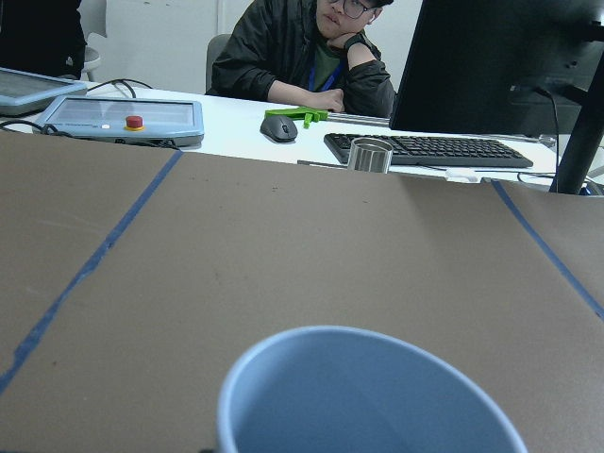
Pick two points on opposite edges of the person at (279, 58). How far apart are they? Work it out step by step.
True size ≈ 46.4 cm
Edges: (216, 58), (380, 58)
Apparent size = 380 - 216 = 164 px
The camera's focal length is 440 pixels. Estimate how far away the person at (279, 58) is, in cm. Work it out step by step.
Distance = focal length · true size / apparent size = 440 · 46.4 / 164 = 124.5 cm
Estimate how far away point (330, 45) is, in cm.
124.8
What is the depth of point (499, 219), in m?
0.487
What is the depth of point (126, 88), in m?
1.091
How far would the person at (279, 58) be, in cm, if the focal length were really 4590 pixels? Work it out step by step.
Distance = focal length · true size / apparent size = 4590 · 46.4 / 164 = 1298.6 cm
